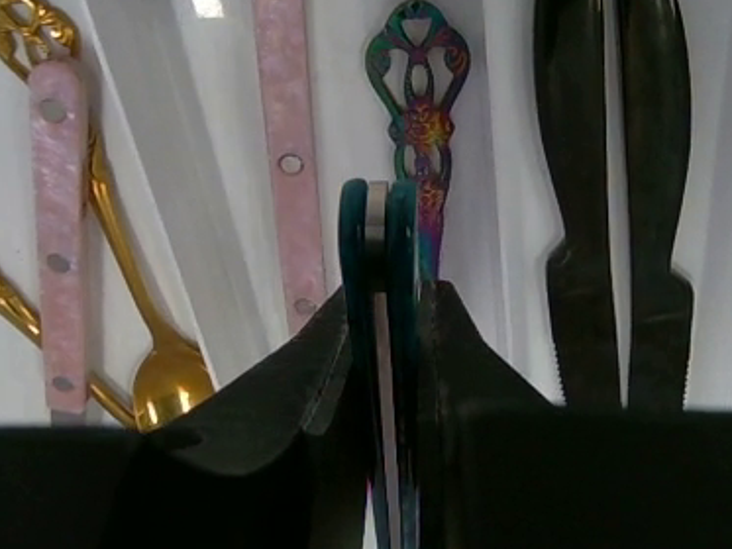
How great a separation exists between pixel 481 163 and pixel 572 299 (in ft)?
0.173

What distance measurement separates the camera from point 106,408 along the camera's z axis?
0.258m

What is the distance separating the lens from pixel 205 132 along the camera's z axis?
20.2cm

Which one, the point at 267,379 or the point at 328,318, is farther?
the point at 328,318

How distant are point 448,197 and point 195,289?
0.073 m

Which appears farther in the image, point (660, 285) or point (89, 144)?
point (660, 285)

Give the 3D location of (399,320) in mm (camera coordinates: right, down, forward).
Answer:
(5, 6, 107)

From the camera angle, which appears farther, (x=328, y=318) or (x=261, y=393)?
(x=328, y=318)

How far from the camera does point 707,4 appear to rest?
176 millimetres

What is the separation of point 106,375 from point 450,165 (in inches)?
5.23

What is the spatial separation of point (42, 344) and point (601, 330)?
166 mm

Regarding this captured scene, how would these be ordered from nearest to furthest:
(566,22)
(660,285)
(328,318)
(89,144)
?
(328,318), (566,22), (89,144), (660,285)

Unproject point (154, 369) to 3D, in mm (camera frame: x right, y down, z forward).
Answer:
(-65, 29, 245)

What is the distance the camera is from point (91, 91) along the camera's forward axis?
0.641 ft

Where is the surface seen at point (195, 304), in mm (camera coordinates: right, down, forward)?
(-45, 8, 210)

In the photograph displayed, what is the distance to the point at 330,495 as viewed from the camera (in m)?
0.093

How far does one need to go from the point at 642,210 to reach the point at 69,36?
15.5 centimetres

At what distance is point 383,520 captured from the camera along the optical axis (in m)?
0.127

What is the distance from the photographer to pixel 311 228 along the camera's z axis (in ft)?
0.709

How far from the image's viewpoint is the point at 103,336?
0.805 feet

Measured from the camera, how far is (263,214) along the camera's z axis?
0.217 meters

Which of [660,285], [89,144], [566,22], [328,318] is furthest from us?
[660,285]

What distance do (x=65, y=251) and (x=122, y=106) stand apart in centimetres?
5.5
